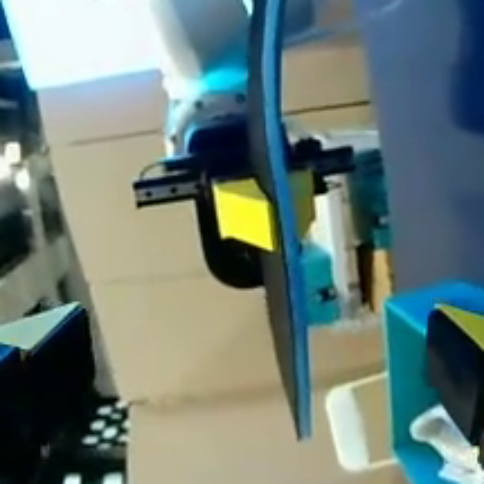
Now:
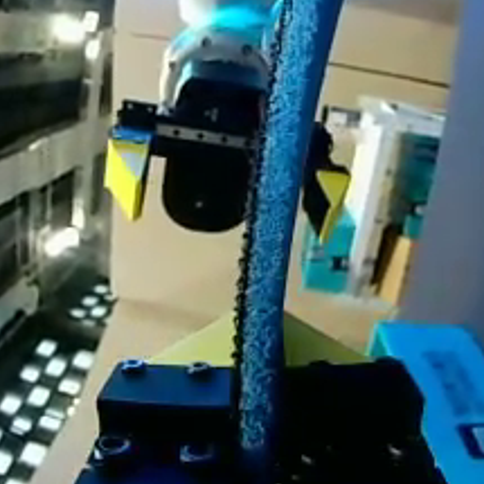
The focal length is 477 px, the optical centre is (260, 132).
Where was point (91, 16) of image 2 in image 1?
[12, 148]
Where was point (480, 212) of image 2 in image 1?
[436, 180]
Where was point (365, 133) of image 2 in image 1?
hidden
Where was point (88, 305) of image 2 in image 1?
[98, 429]
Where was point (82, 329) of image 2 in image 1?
[101, 454]
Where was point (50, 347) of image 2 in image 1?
[76, 481]
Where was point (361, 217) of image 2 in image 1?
[332, 247]
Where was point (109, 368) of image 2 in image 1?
[143, 471]
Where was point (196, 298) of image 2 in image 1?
[202, 379]
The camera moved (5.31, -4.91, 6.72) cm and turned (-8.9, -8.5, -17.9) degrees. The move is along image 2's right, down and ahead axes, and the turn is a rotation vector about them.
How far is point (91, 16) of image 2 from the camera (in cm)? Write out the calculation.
Same point in image 1: (12, 148)
Lens distortion: too large to triangulate
Depth by eye ≈ 625.0 cm
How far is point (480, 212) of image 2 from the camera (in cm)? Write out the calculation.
Same point in image 1: (436, 180)
Lens distortion: too large to triangulate
Depth by eye ≈ 65.0 cm
